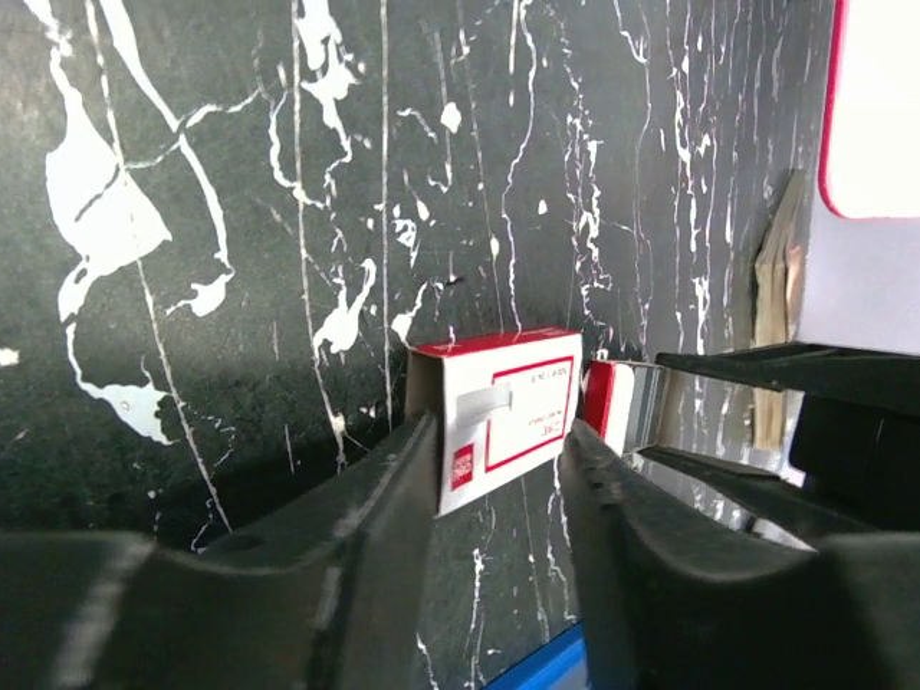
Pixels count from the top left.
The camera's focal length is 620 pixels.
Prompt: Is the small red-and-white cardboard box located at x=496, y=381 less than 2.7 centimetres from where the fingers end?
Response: yep

